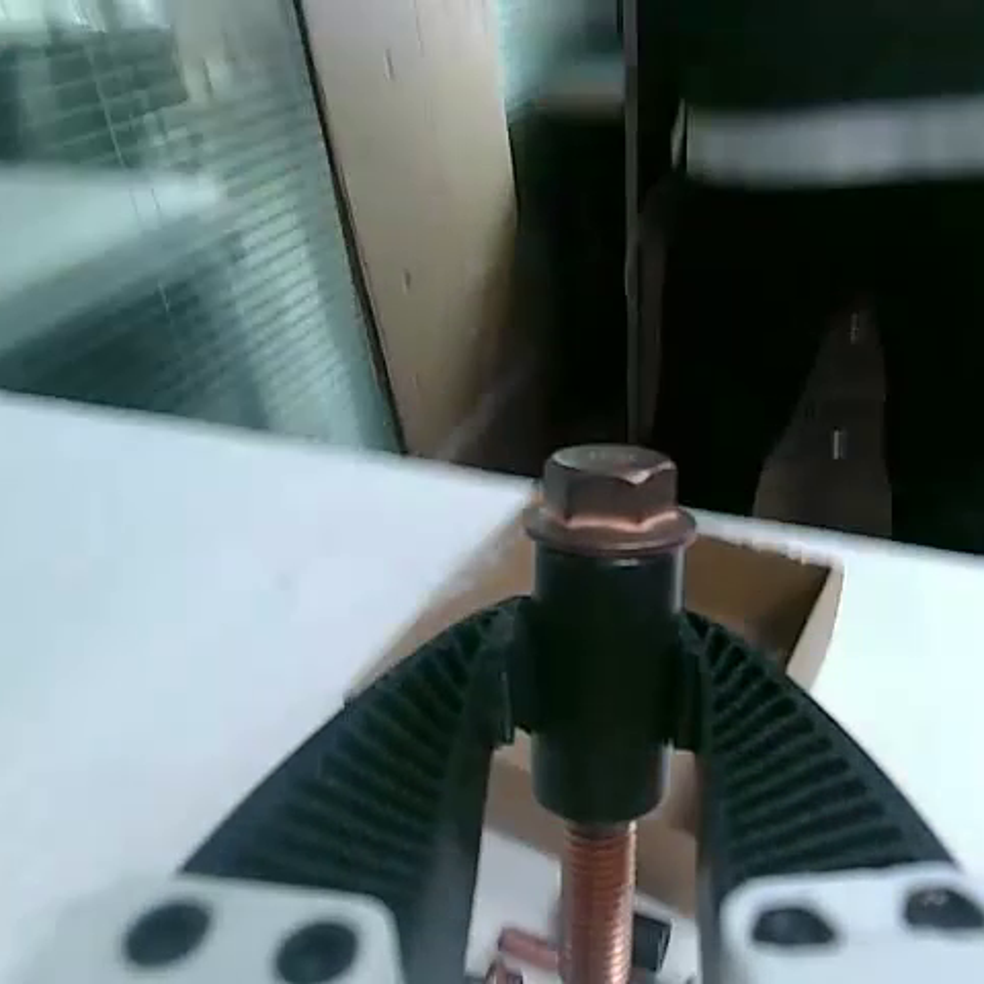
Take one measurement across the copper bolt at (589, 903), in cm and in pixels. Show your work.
Real size ≈ 1.1 cm
Edge pixels: (563, 903), (632, 905)
Apparent size = √((632 - 563)² + (905 - 903)²) = 69 px
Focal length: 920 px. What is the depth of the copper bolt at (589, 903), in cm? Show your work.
Distance = focal length × real size / apparent size = 920 × 1.1 / 69 = 14.7 cm
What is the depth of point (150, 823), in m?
0.361
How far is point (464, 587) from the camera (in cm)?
41.0
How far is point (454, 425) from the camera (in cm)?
131.0
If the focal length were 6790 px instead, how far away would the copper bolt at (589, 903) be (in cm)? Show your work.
Distance = focal length × real size / apparent size = 6790 × 1.1 / 69 = 108.2 cm
